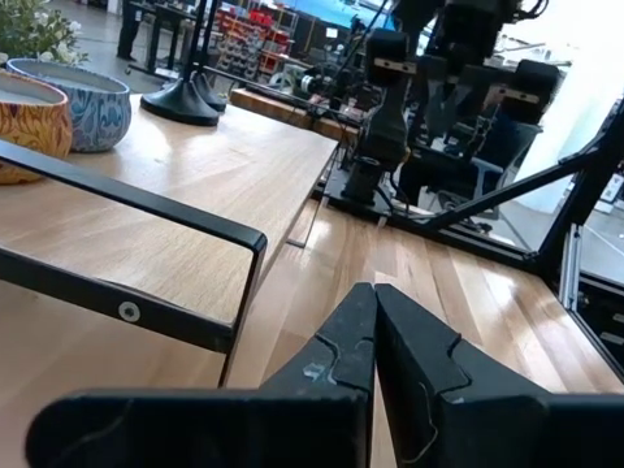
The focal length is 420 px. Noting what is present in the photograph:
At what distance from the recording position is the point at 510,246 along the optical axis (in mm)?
816

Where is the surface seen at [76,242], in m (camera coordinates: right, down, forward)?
(-0.099, 0.004, 0.181)

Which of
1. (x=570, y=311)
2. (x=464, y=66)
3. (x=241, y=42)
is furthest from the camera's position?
(x=241, y=42)

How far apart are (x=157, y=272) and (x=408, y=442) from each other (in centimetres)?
13.3

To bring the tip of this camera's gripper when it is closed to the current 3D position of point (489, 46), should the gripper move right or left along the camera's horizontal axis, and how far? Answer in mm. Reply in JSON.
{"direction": "right", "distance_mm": 153}

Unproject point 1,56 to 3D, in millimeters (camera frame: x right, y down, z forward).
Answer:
(-221, -127, 312)

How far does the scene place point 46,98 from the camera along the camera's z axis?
24.5 cm

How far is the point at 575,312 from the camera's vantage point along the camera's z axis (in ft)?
2.12

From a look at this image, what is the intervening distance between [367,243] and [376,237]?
41 mm

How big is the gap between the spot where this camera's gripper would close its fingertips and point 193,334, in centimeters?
8.0

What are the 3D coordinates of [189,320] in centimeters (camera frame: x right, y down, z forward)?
(-4.5, 3.2, 15.8)

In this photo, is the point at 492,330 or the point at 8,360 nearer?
the point at 8,360

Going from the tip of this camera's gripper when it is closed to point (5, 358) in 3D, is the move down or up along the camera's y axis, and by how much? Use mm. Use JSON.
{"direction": "down", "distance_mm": 55}

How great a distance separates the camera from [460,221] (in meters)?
0.86

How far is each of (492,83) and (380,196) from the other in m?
0.41

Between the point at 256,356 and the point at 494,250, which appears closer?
the point at 256,356

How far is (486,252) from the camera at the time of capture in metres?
0.78

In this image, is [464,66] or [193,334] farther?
[464,66]

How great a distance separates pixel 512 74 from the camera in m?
0.40

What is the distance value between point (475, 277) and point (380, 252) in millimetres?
165

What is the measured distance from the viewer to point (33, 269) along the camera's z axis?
0.16 metres

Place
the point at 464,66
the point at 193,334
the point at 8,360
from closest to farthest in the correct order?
the point at 193,334 → the point at 8,360 → the point at 464,66

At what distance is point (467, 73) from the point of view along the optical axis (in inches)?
15.84

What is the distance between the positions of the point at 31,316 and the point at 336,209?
1.693ft

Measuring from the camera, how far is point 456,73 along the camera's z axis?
40.6cm

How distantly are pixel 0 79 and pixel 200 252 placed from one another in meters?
0.17

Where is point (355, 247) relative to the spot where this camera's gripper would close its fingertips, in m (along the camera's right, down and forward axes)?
(0.050, 0.000, 0.515)
